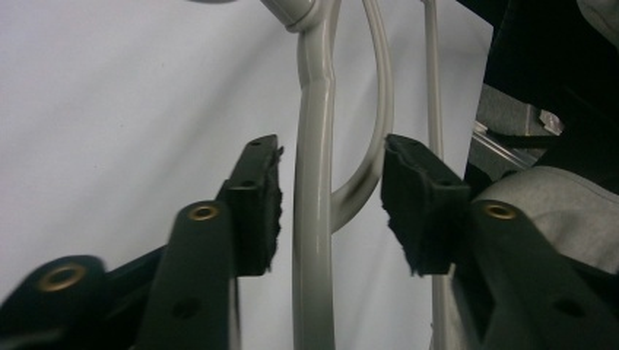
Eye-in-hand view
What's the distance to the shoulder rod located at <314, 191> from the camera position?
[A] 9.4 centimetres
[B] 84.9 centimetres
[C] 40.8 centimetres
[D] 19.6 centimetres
[A]
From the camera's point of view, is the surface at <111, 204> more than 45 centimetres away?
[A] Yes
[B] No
[B]
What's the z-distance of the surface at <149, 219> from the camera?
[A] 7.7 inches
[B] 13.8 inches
[A]
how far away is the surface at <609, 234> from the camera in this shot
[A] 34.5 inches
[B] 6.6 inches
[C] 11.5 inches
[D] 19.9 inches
[C]
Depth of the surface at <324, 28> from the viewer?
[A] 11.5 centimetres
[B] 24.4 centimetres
[A]
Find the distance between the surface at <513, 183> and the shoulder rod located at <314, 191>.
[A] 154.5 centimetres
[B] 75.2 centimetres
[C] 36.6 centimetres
[C]
